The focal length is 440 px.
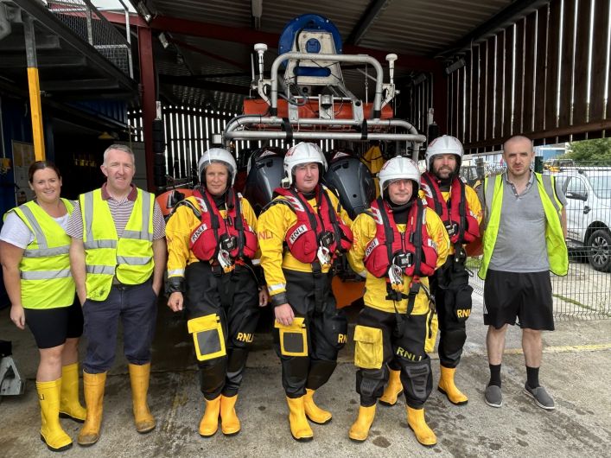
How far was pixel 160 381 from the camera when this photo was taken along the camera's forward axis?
11.6 feet

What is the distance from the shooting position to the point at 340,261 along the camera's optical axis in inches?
123

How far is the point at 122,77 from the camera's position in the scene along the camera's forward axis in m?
5.28

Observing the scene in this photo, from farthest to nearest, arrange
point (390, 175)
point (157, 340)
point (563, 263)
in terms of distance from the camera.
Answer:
1. point (157, 340)
2. point (563, 263)
3. point (390, 175)

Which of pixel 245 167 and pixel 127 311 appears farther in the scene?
pixel 245 167

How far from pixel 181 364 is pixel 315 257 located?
1.91 metres

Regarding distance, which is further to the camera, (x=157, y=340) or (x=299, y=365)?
(x=157, y=340)

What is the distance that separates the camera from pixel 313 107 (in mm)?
4180

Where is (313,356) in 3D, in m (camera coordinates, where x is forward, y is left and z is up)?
(2.87, -0.05, -0.84)

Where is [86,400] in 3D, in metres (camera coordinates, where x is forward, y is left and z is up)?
(2.81, 1.40, -1.10)

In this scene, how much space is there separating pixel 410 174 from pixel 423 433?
63.6 inches

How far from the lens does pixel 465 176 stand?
6.96m

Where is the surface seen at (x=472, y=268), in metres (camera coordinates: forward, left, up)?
(6.92, -2.64, -0.62)

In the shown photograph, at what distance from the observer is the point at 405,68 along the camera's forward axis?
709cm

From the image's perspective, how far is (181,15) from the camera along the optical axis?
243 inches

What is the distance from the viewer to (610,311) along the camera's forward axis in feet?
17.6

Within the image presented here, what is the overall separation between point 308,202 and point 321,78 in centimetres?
207

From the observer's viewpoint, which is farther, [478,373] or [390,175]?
[478,373]

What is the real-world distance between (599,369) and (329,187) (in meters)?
2.82

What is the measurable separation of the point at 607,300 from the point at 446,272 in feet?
13.4

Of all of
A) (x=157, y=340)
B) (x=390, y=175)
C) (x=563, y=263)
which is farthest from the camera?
(x=157, y=340)

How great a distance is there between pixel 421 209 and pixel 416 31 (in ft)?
13.4

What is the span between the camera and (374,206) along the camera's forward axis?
109 inches
